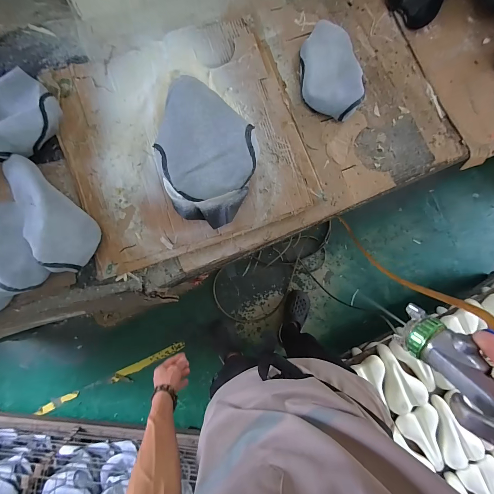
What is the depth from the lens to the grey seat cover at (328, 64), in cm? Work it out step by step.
Edge pixels: (331, 22), (335, 120)
Physical size across the line of sight ≈ 26.6 cm
Size in the image = √((335 - 331)² + (120 - 22)²) = 98 px
Focal length ≈ 280 px
Depth = focal length × physical size / size in the image = 280 × 26.6 / 98 = 76.0 cm
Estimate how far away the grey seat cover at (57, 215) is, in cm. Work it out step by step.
Edge pixels: (2, 166), (94, 252)
Physical size across the line of sight ≈ 29.3 cm
Size in the image = √((94 - 2)² + (252 - 166)²) = 126 px
Depth = focal length × physical size / size in the image = 280 × 29.3 / 126 = 65.1 cm
